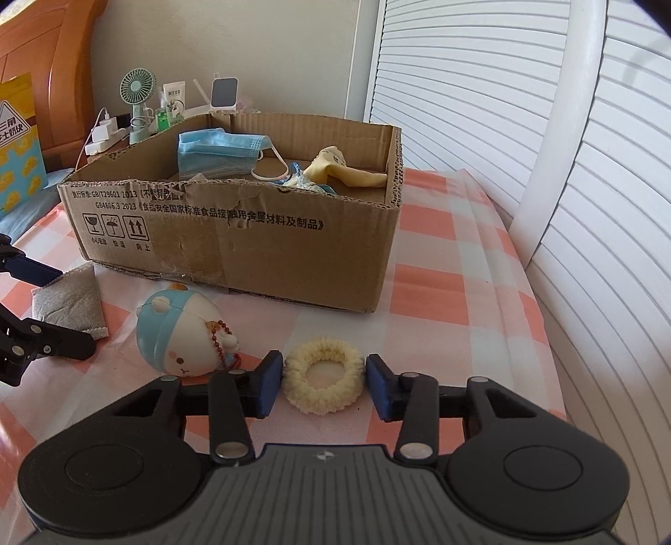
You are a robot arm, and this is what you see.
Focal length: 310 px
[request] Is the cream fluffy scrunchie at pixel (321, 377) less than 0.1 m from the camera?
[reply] No.
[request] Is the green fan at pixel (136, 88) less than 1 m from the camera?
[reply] Yes.
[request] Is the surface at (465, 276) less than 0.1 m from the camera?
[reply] No.
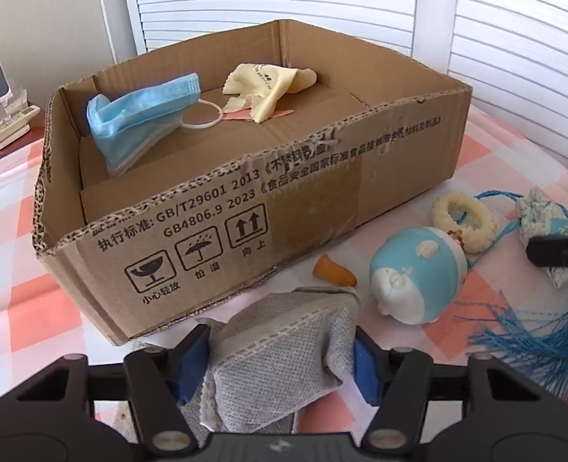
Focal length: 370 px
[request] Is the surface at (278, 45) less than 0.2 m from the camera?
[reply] No.
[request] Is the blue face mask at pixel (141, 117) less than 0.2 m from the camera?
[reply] No.
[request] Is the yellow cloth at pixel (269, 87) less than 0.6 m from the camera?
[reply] Yes.
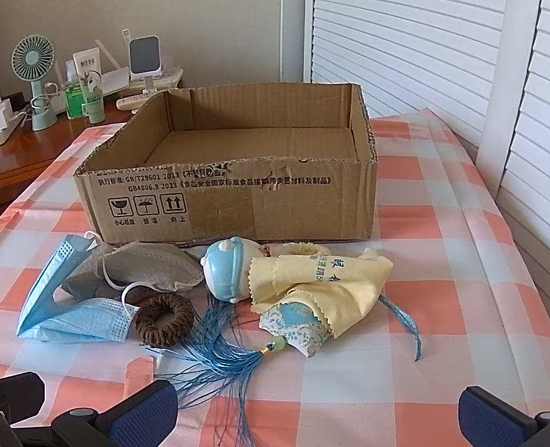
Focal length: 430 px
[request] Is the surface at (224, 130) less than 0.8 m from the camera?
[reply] Yes.
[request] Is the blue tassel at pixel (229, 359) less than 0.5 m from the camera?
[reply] Yes.
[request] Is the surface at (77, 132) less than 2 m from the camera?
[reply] Yes.
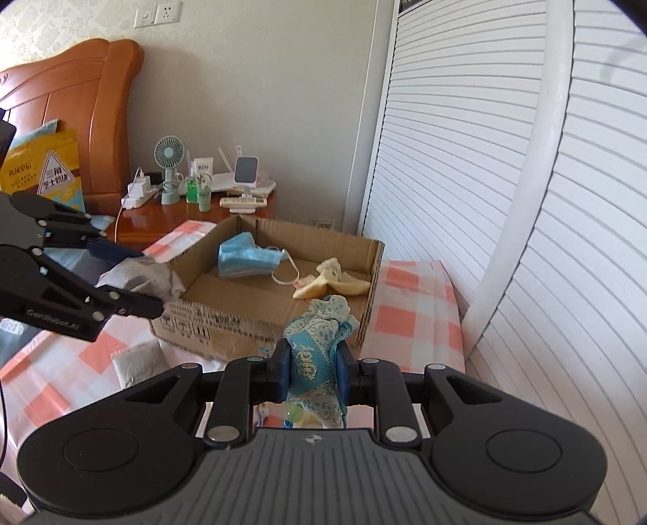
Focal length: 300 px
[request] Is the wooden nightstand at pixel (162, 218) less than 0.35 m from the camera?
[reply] No.
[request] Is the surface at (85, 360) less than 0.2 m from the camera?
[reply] No.
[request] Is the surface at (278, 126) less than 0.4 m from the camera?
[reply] No.
